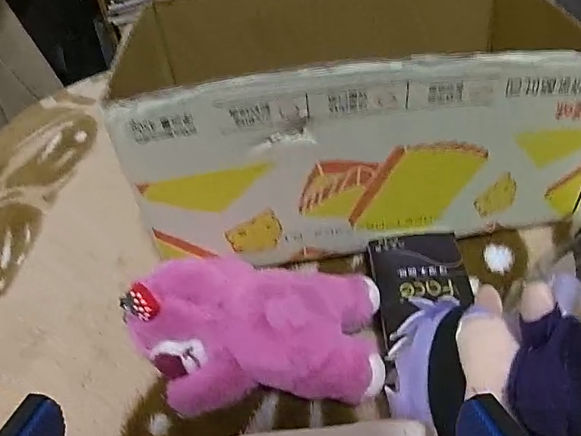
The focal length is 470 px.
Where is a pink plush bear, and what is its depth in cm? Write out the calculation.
Location: (222, 328)
Edges: (134, 341), (367, 323)
Size in pixels = sqrt((367 - 134)**2 + (341 - 323)**2) = 234 px
Actual size ~ 10.7 cm
Depth = focal length * actual size / size in pixels = 470 * 10.7 / 234 = 21.5 cm
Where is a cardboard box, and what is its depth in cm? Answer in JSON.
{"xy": [315, 112], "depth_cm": 17.9}
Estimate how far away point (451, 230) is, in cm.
24.2
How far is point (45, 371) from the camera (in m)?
0.236
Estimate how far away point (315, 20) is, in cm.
28.3
